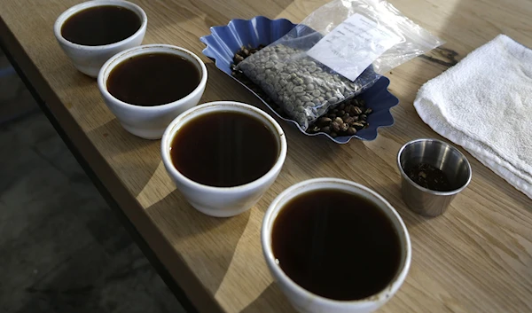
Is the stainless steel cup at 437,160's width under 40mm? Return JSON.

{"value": false}

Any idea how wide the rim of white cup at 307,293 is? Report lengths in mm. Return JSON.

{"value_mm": 95}

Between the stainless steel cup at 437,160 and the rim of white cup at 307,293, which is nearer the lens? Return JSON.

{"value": "rim of white cup"}

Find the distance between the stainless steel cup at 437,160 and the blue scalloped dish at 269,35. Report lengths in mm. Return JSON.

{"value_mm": 207}

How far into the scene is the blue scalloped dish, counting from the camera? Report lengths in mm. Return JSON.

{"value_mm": 647}

